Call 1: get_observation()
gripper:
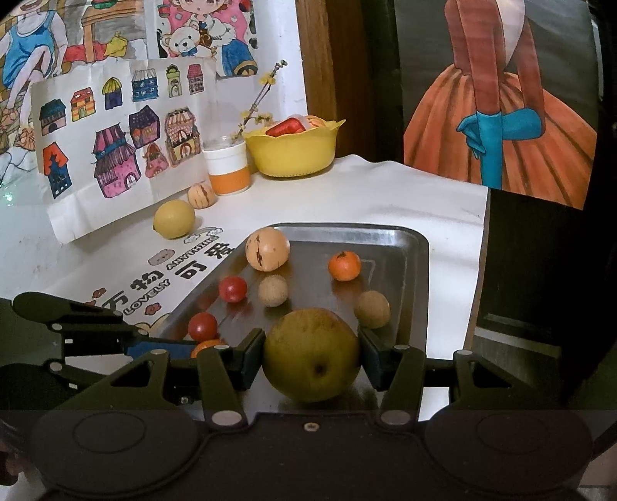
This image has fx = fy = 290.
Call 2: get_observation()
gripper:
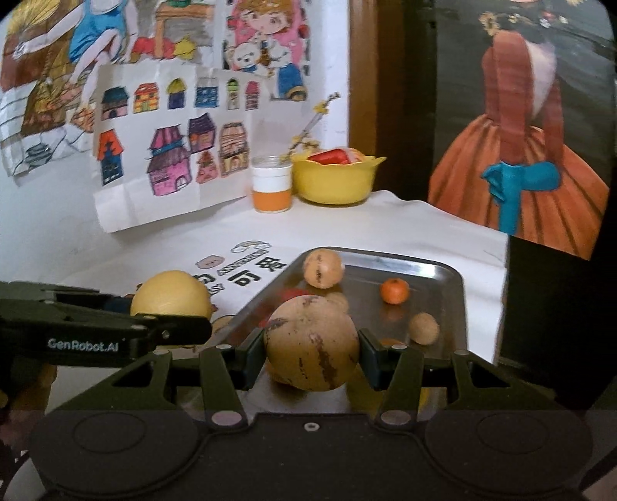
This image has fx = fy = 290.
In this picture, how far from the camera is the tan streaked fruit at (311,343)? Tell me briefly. 11.5 cm or so.
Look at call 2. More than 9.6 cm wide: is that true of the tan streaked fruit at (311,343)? no
